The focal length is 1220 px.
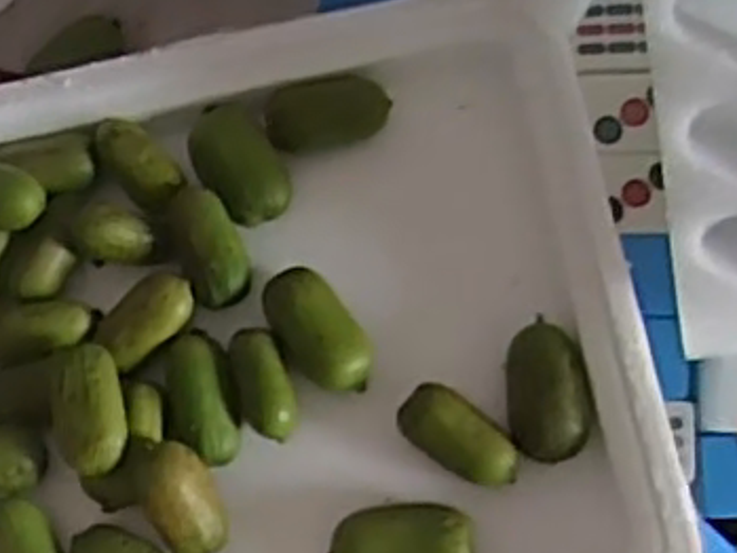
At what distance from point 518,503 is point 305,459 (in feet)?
0.247

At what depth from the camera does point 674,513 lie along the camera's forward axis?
16.01 inches

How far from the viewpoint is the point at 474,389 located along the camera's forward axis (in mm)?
453

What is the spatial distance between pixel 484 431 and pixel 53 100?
0.205 meters

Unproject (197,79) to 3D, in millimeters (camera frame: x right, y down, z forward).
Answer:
(-65, -75, 465)

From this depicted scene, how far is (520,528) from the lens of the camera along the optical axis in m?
0.428

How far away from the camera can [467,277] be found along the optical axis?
46.7 cm

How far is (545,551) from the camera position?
423 millimetres

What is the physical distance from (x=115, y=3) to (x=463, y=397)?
22.4 cm

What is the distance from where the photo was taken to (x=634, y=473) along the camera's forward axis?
415 millimetres

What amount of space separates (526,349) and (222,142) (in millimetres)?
134

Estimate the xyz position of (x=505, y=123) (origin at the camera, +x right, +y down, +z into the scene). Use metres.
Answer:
(0.048, -0.055, 0.464)

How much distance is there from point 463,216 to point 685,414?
11.0 centimetres

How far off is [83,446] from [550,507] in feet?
0.529

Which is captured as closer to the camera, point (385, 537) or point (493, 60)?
point (385, 537)

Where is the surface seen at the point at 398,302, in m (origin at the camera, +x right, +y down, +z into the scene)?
(0.010, 0.010, 0.469)

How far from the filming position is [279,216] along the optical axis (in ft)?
1.522

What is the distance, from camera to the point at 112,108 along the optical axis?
465 mm

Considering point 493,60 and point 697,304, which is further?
point 493,60

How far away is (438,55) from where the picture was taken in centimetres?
46.8
